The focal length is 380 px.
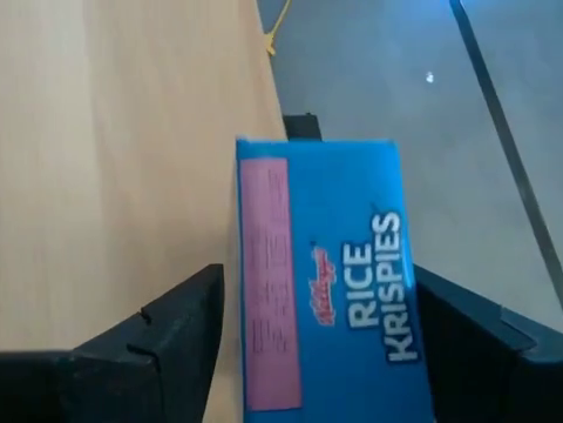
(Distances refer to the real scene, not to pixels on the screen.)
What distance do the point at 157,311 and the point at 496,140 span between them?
1.819 meters

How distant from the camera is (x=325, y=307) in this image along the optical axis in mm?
84

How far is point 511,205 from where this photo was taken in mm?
1524

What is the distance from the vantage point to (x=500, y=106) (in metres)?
1.660

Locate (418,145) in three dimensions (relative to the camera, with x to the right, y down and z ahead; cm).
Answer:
(53.9, -26.1, 150.1)

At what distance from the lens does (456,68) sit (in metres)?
1.661

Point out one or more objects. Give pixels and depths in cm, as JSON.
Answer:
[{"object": "box", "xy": [324, 270], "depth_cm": 8.6}]

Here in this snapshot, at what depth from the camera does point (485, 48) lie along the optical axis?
5.704 ft

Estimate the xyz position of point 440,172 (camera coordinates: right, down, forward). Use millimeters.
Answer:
(622, -154, 1489)

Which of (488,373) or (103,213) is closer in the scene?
(488,373)

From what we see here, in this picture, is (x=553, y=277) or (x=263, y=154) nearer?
(x=263, y=154)

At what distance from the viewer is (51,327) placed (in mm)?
175

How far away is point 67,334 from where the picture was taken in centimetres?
17.5

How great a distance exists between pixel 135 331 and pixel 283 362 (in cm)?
3.2

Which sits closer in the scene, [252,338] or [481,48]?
[252,338]

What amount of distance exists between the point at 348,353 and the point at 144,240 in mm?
143

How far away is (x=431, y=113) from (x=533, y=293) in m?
0.798

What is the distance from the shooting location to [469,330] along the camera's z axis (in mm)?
70
